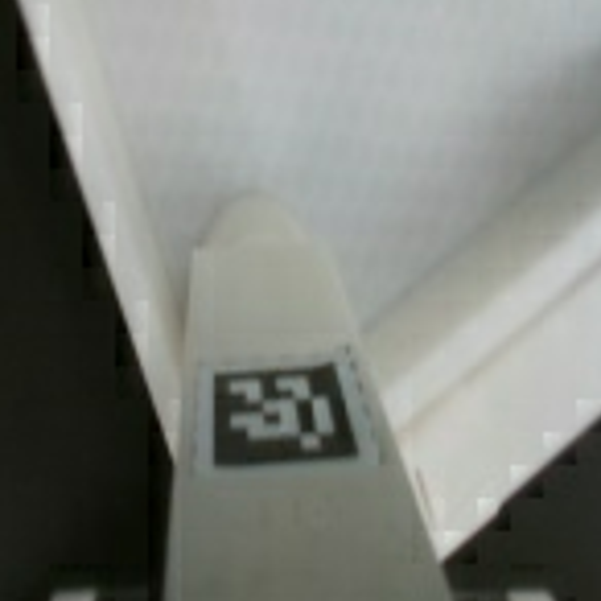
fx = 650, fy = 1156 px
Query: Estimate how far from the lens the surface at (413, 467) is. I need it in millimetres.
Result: About 163 mm.
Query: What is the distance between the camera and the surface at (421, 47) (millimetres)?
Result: About 173 mm.
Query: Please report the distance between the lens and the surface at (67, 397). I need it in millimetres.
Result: About 177 mm.
